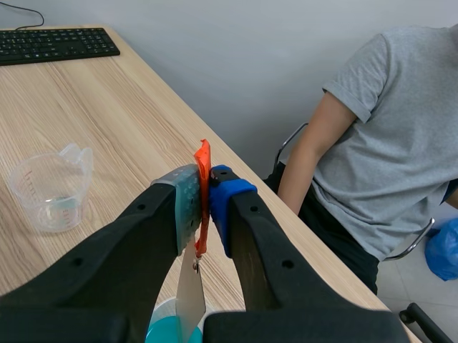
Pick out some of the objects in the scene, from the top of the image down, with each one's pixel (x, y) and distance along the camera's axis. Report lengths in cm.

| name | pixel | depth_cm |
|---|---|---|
| black keyboard | [24, 46] | 62.6 |
| clear plastic measuring cup | [51, 189] | 44.2 |
| metal frame chair | [426, 229] | 81.8 |
| blue plastic bag | [441, 251] | 147.4 |

